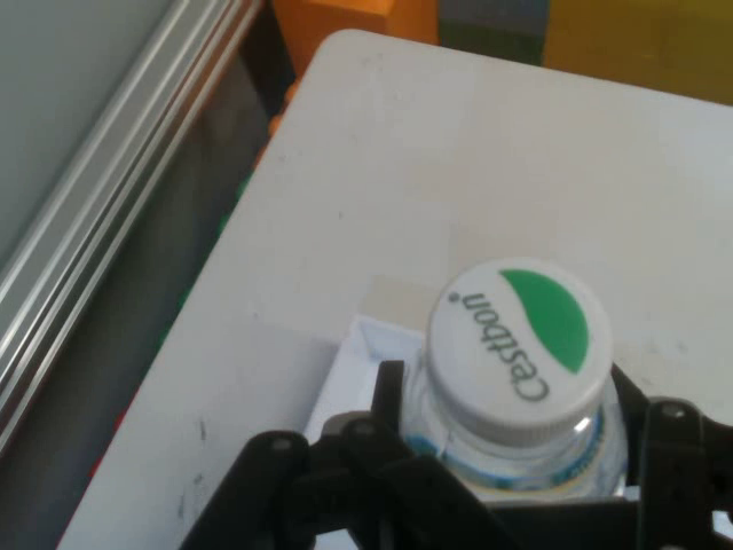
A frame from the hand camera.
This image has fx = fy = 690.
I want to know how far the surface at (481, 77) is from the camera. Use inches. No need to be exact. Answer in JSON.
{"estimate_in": 24}
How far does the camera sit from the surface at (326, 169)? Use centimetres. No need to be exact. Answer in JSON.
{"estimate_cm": 60}
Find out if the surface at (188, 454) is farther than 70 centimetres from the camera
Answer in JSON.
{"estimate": false}
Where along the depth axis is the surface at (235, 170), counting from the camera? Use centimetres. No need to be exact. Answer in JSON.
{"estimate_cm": 96}
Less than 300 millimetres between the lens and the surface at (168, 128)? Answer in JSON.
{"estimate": false}
